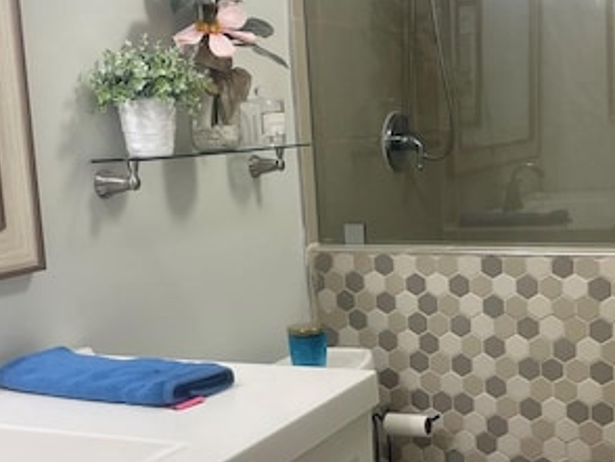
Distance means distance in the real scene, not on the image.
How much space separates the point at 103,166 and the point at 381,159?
1.02m

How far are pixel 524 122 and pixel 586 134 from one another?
19 centimetres

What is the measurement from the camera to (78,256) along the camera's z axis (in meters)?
1.81

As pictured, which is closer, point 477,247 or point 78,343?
point 78,343

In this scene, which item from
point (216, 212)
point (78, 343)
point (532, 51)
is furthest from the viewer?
point (532, 51)

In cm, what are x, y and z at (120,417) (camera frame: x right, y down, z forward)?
(-26, 26, 140)

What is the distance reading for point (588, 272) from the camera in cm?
217

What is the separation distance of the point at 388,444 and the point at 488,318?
0.44m

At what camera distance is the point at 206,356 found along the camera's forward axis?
2148 mm

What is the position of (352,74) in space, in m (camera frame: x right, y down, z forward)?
(0.13, -0.43, 2.68)

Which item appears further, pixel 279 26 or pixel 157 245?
pixel 279 26

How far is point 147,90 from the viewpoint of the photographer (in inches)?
71.2

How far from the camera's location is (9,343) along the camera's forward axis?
5.48 ft

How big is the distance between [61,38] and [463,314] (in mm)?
1123

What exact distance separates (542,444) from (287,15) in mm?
1235

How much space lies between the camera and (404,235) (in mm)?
2508

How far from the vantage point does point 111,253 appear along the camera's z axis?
6.20 feet

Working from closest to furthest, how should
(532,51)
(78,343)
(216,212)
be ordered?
(78,343) → (216,212) → (532,51)

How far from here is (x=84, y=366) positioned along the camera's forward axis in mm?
1577

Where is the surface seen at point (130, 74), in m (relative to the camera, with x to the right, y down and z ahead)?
(-0.31, -0.28, 1.80)

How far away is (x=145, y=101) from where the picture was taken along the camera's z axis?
181cm

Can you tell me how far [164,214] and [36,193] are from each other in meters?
0.37

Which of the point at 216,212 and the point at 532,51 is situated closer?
the point at 216,212
